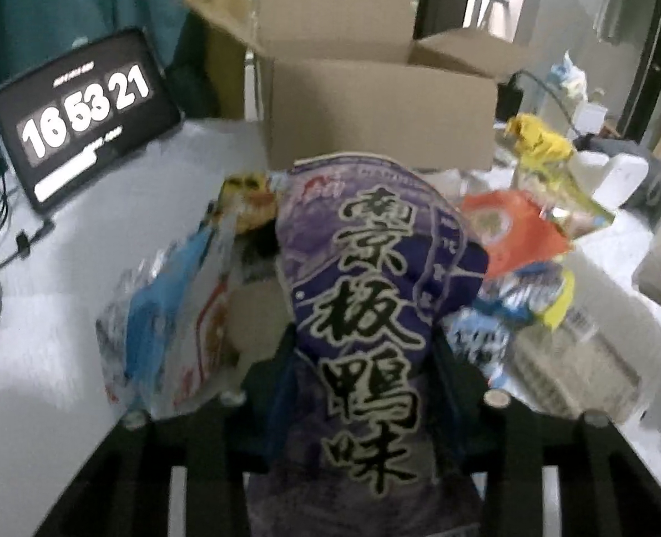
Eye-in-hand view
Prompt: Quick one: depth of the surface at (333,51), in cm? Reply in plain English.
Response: The estimated depth of the surface at (333,51) from the camera is 46.1 centimetres.

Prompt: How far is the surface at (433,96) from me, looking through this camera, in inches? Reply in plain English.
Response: The surface at (433,96) lies at roughly 12.4 inches from the camera.

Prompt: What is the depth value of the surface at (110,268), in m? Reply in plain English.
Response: In this image, the depth of the surface at (110,268) is roughly 0.255 metres.

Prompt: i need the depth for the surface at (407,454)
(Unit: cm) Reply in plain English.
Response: From the lens, the surface at (407,454) is about 8.5 centimetres away.

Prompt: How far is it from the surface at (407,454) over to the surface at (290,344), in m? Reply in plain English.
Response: Measured in 3D, the distance from the surface at (407,454) to the surface at (290,344) is 0.050 metres.

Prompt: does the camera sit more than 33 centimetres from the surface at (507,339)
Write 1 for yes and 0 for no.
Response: 0

